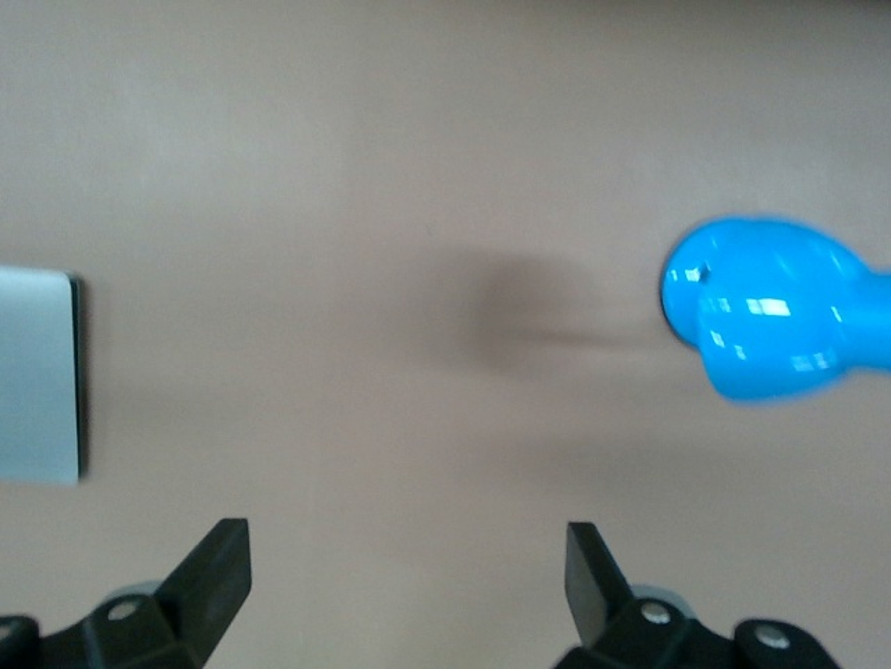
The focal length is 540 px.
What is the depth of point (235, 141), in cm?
49.9
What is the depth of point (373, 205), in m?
0.517
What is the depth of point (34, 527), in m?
0.555
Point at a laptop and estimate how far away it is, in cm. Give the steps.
Position in the image: (36, 374)
Opposite edges: (43, 269), (43, 482)
Size in pixels = 482 − 269 = 213 px
True size ≈ 21.5 cm
Depth = focal length × true size ÷ size in pixels = 540 × 21.5 ÷ 213 = 54.5 cm
